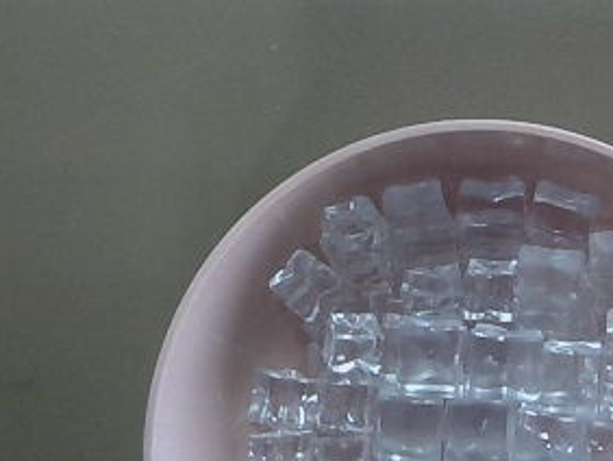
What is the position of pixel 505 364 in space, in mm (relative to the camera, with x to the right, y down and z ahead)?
(68, 46, 342)

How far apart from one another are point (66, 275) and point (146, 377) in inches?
2.13

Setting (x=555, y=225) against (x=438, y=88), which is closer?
(x=555, y=225)

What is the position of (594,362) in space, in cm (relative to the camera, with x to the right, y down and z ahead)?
(9.7, 4.5, 33.5)

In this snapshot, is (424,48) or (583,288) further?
(424,48)

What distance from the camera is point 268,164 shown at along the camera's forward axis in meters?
0.412

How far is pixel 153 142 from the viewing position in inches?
16.67

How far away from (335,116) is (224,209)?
0.194 ft

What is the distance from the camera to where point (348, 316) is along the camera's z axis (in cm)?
35.6

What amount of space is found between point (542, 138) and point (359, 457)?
0.133 m

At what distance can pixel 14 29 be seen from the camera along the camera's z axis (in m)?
0.437

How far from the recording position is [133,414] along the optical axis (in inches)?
16.90

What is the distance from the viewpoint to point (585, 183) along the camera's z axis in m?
0.325

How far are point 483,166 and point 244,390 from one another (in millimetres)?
116

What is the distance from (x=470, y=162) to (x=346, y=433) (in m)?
0.105

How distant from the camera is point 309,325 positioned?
363 mm

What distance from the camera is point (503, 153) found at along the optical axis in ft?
1.038

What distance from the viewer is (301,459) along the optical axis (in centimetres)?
36.4

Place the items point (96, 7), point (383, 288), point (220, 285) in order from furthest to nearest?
point (96, 7) → point (383, 288) → point (220, 285)

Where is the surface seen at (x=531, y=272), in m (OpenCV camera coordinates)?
(0.077, 0.015, 0.341)

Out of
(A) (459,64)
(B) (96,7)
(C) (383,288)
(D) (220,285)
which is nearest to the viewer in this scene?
(D) (220,285)

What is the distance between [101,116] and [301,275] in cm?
12.7

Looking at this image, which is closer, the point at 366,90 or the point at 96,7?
the point at 366,90
